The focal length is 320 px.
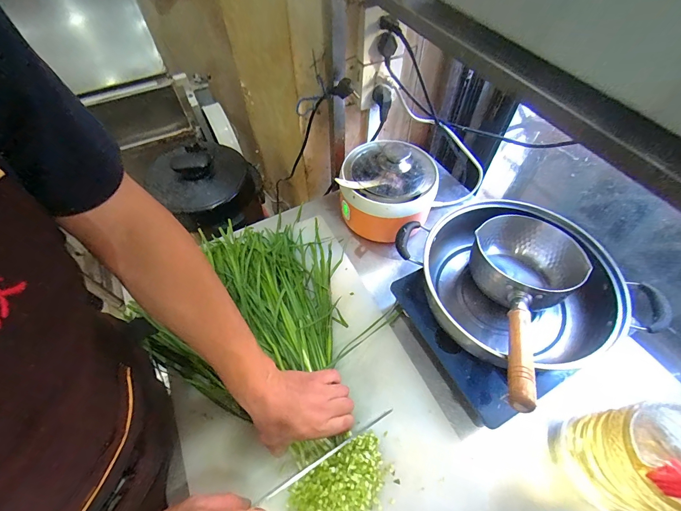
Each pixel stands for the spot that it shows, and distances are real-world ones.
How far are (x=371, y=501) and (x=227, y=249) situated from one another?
1.452ft

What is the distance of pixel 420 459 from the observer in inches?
17.60

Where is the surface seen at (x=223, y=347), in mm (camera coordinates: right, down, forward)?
(-129, 102, 358)

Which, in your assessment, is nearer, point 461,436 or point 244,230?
point 461,436

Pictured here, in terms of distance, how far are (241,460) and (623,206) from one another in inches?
28.52

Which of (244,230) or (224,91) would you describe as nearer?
(244,230)

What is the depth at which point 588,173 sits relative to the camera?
1.841 ft

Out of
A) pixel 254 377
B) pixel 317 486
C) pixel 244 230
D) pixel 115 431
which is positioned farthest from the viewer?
pixel 244 230

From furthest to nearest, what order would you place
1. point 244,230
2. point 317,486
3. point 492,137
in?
point 244,230 > point 492,137 > point 317,486

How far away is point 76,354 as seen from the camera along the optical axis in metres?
0.271

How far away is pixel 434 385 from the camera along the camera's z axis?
50.9 centimetres

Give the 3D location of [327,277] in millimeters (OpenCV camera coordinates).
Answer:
(-24, 42, 601)

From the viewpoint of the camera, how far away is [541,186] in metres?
0.647

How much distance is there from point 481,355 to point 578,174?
0.381 meters

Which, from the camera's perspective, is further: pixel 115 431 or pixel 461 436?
pixel 461 436

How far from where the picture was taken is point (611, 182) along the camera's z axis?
53.8 centimetres

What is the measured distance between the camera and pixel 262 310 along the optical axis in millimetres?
511

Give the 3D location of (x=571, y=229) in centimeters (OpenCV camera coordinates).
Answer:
(36.3, -4.0, 50.7)

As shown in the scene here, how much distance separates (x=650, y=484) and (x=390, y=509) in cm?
28.5

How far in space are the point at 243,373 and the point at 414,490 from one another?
28.0cm

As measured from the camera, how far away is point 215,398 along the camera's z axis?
484mm

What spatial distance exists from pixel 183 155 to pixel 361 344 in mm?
627

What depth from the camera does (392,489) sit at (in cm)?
42.9
